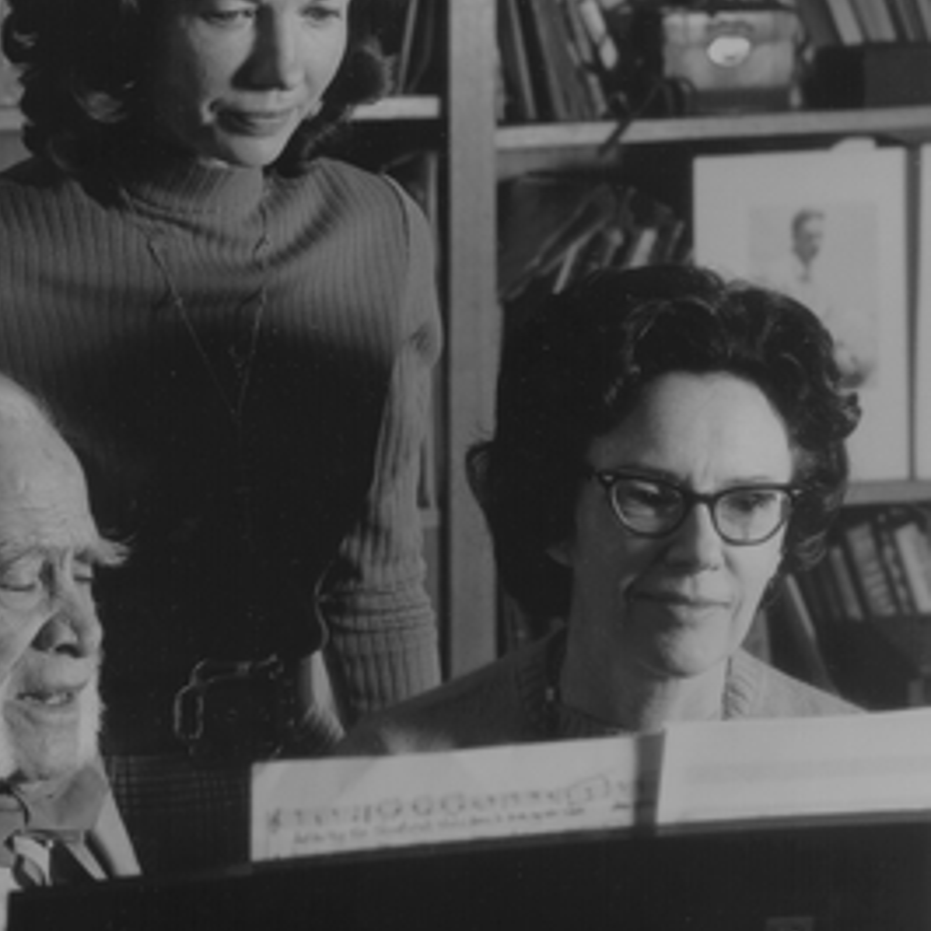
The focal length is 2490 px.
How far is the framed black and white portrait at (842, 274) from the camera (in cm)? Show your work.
Edge pixels: (849, 141), (853, 481)
Physical size: about 36.6 cm
Apparent size = sqrt((853 - 849)^2 + (481 - 141)^2) = 340 px
Distance from the camera = focal length * physical size / apparent size = 2490 * 36.6 / 340 = 268.0 cm
